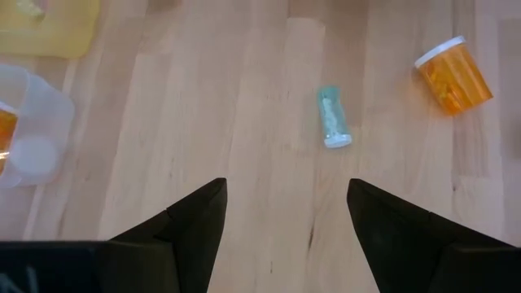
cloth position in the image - no cloth in this image
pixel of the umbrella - no umbrella in view
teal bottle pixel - <333, 118>
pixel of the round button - can't see any round button
